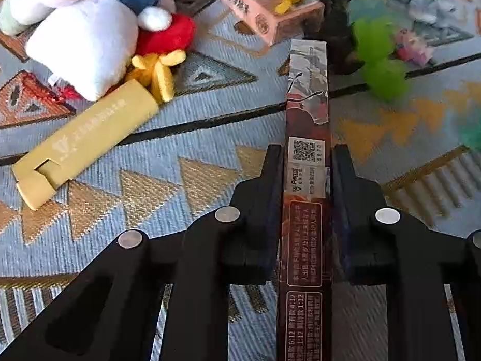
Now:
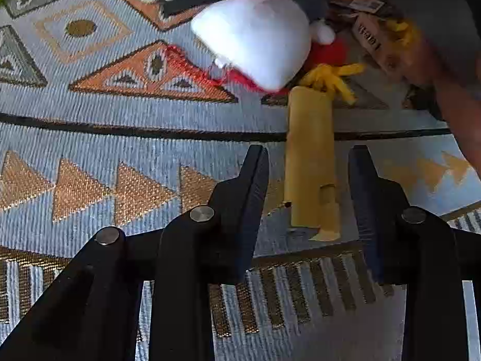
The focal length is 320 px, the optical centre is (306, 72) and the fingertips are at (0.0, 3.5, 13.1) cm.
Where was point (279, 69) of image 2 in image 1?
[98, 72]
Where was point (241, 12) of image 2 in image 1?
[61, 25]
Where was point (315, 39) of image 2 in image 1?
[144, 28]
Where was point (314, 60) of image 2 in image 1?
[141, 53]
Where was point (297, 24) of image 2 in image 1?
[115, 19]
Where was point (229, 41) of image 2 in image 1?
[55, 57]
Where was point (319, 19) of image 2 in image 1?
[148, 5]
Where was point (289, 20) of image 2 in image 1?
[105, 19]
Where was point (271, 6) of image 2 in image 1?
[85, 10]
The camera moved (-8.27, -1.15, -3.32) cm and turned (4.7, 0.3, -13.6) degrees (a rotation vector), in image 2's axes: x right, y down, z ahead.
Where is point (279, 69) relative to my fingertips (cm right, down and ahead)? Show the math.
Match in image 1: (98, 72)
Lens distortion: too large to triangulate
Estimated depth ≈ 15.7 cm
Right of the camera = (x - centre x) * depth / focal length = (279 - 306) * 15.7 / 320 = -1.3 cm
Down from the camera = (y - centre y) * depth / focal length = (69 - 72) * 15.7 / 320 = -0.1 cm
Offset = (right, down, depth) - fingertips = (-1.3, -0.1, 15.7) - (0.0, 3.5, 13.1) = (-1.3, -3.6, 2.6) cm
Between the fingers? no
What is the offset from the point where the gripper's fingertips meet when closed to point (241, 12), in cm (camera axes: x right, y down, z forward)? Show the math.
Match in image 1: (61, 25)
Lens distortion: too large to triangulate
Estimated depth ≈ 15.4 cm
Right of the camera = (x - centre x) * depth / focal length = (241 - 306) * 15.4 / 320 = -3.1 cm
Down from the camera = (y - centre y) * depth / focal length = (12 - 72) * 15.4 / 320 = -2.9 cm
Offset = (right, down, depth) - fingertips = (-3.1, -2.9, 15.4) - (0.0, 3.5, 13.1) = (-3.1, -6.4, 2.3) cm
Between the fingers? no
